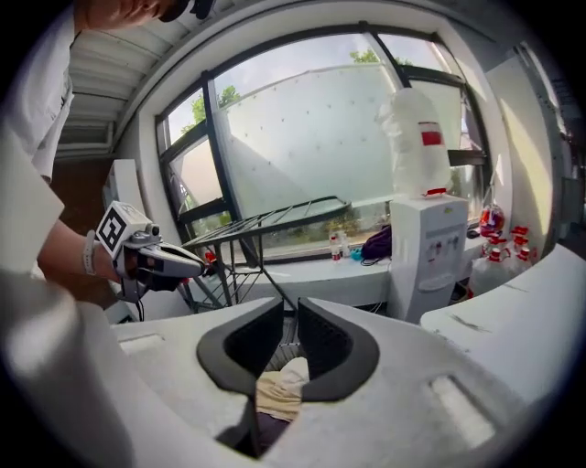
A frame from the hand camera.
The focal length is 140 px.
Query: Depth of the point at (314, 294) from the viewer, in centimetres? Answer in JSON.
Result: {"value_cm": 95.8}
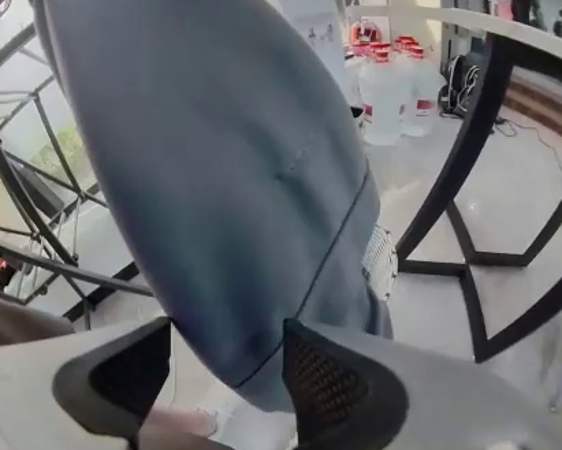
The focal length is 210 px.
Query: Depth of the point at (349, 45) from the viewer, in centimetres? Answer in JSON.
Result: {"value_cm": 131.4}
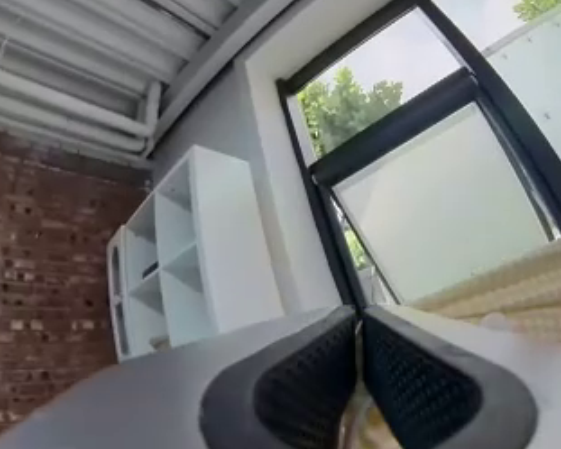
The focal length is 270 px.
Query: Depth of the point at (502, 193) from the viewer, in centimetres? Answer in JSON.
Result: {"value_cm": 81.6}
